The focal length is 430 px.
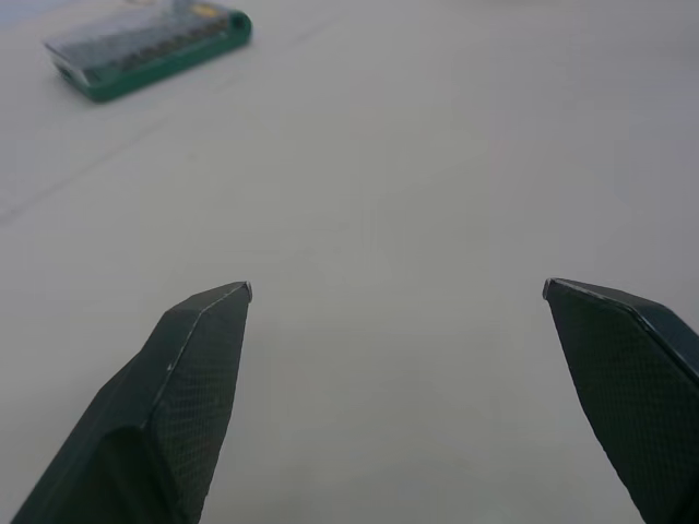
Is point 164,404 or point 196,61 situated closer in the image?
point 164,404

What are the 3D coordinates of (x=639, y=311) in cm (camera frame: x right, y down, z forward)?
(4.8, 0.8, 7.1)

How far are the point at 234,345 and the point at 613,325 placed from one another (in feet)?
0.233

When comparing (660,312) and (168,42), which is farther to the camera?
(168,42)

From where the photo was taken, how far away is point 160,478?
58mm

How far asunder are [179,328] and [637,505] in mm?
80

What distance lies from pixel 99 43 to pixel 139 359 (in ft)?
1.323

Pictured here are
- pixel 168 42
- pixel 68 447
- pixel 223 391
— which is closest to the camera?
pixel 68 447

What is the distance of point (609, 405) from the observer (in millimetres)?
76

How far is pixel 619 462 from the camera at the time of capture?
0.243ft

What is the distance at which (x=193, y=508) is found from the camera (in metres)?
0.066

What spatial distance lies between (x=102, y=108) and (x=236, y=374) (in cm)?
33.3

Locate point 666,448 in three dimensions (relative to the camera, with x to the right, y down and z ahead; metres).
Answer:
(0.047, 0.027, 0.063)

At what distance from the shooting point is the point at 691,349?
2.49 inches

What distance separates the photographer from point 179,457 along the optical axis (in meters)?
0.062

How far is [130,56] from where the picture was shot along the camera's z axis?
0.343m

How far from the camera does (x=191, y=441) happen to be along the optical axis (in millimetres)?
65

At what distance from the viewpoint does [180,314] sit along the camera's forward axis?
0.072 m

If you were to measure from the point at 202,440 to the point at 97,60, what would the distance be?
0.372 metres

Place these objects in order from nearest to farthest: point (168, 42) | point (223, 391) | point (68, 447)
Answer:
point (68, 447)
point (223, 391)
point (168, 42)

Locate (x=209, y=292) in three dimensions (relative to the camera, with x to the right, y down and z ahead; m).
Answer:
(-0.029, 0.006, 0.088)
